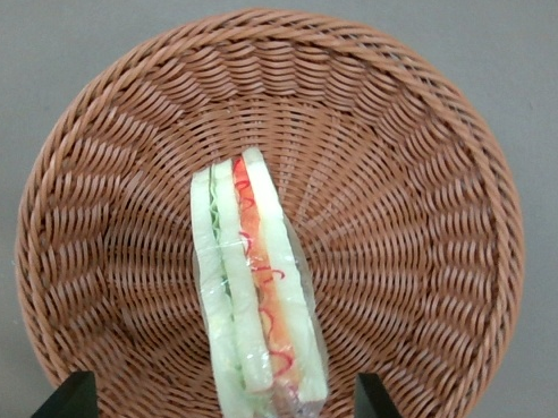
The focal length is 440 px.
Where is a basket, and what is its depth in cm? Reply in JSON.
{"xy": [390, 173], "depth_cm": 28.3}
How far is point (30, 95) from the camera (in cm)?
28.8
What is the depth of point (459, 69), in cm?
28.5
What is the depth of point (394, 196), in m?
0.28
